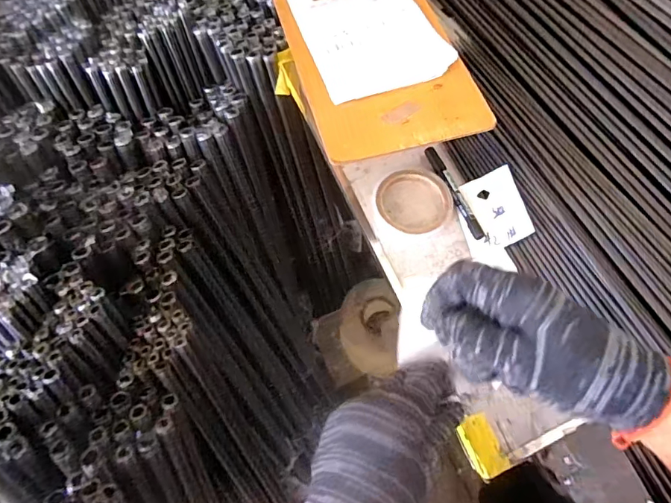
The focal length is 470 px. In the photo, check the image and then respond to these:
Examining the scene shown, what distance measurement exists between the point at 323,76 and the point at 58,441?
480 millimetres

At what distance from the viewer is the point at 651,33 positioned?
2.136ft

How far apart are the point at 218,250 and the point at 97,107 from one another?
0.285 m

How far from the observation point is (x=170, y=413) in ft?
1.841

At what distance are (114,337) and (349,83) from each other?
40.5 centimetres

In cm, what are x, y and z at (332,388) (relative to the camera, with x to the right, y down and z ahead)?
(-0.5, 29.4, 106.8)

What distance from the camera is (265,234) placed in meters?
0.854

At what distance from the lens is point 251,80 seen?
2.255ft

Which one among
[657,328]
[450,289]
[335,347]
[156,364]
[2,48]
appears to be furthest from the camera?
[335,347]

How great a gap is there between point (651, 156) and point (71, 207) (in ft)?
2.582

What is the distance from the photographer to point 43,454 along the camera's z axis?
524 mm

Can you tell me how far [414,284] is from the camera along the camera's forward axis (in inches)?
13.56

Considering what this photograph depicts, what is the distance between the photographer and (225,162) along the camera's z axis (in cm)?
73.0

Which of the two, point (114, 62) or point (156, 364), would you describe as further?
point (114, 62)

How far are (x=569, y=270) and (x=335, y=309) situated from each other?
0.656m

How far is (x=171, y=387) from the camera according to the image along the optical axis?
576 mm

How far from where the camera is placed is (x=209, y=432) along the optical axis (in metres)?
0.646

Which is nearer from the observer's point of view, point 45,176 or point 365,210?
point 365,210

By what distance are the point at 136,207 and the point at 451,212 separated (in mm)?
431

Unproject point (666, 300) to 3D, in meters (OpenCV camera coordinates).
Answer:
(0.357, 0.051, 0.495)

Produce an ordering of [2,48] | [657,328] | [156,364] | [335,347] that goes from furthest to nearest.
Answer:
[335,347], [2,48], [156,364], [657,328]

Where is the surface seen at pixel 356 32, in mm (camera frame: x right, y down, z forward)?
(26, -270, 544)
